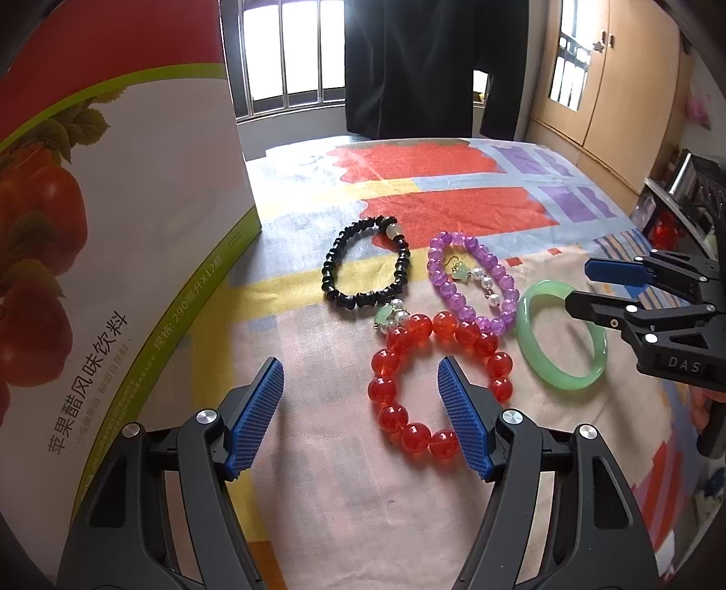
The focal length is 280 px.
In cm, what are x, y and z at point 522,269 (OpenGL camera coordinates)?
(11.5, 1.9, -17.2)

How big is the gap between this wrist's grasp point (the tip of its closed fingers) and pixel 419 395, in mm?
32

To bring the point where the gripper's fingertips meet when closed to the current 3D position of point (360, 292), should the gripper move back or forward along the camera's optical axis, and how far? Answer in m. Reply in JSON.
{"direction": "forward", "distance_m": 0.029}

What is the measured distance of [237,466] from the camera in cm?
6.4

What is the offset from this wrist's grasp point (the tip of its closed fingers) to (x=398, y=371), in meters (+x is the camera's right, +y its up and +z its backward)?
(0.020, -0.002, -0.001)

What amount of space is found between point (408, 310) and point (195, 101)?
6.13 inches

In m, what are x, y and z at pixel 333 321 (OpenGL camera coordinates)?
(-0.013, -0.013, -0.148)

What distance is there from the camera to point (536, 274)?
6.72 inches

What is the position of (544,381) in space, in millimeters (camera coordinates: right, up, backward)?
(104, -47, -125)

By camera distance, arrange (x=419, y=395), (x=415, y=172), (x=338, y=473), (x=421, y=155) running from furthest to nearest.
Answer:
1. (x=421, y=155)
2. (x=415, y=172)
3. (x=419, y=395)
4. (x=338, y=473)

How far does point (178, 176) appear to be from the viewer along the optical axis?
0.10m

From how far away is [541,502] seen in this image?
3.41 inches

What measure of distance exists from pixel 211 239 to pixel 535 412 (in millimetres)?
201

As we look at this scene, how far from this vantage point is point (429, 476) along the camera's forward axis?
10.2 cm

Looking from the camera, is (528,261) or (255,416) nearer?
(255,416)

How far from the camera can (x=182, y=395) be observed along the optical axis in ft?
0.39

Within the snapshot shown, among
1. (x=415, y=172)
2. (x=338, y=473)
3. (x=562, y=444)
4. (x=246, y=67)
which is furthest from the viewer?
(x=246, y=67)

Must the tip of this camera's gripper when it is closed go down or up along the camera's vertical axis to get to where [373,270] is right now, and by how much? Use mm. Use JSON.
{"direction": "up", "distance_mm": 51}

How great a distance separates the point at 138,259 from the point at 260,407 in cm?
8.5

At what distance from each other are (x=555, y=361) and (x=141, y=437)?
0.20 m

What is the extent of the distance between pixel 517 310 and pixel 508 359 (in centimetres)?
3.7

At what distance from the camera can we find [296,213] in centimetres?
20.1

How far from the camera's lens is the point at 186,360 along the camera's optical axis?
0.430 ft

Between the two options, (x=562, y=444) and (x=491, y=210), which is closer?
(x=562, y=444)

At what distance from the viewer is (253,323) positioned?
146 mm

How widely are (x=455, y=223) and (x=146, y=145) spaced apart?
0.20 m

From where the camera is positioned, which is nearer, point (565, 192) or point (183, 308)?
point (183, 308)
